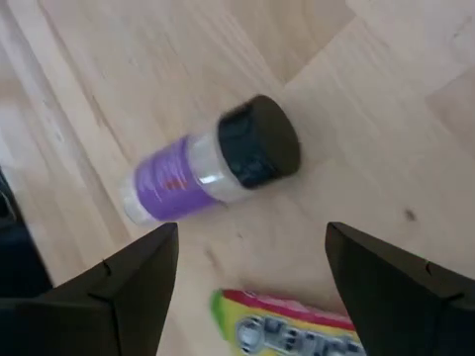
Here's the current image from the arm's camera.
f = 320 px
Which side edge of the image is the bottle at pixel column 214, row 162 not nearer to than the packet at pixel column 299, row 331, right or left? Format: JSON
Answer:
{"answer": "right"}
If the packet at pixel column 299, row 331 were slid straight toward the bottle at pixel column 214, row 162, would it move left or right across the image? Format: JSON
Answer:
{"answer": "left"}
